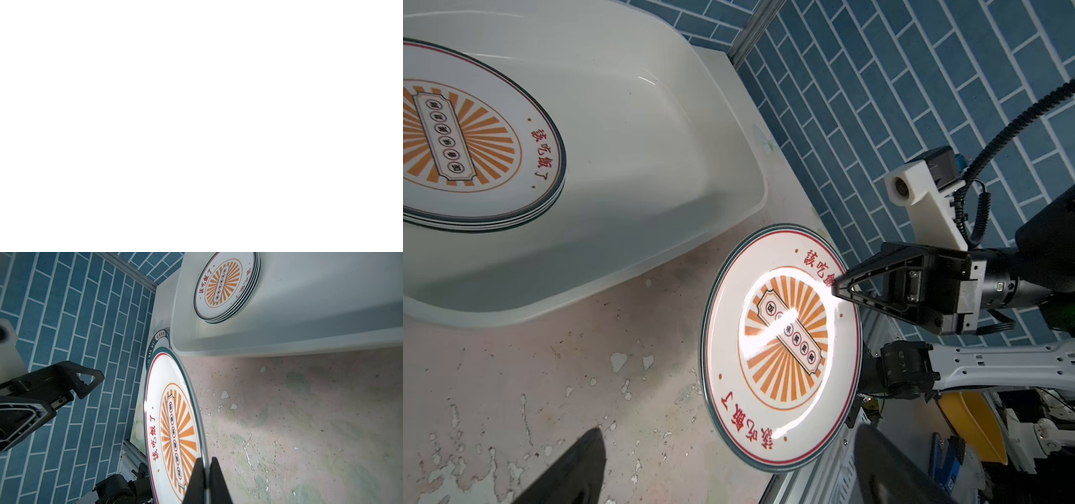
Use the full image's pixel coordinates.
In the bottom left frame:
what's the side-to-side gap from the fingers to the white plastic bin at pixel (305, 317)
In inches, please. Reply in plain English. The off-center distance of the white plastic bin at pixel (305, 317) from the gripper centerline is 6.8in to the right.
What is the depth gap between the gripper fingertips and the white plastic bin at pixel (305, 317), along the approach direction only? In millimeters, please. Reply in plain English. In the pointing direction, the distance still to close between the jaws and the white plastic bin at pixel (305, 317) is 195mm.
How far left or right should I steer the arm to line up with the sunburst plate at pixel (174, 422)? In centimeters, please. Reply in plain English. The TCP must translate sideways to align with the sunburst plate at pixel (174, 422), by 3.3cm to the left.
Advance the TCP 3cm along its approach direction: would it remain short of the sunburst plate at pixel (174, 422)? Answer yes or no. Yes.
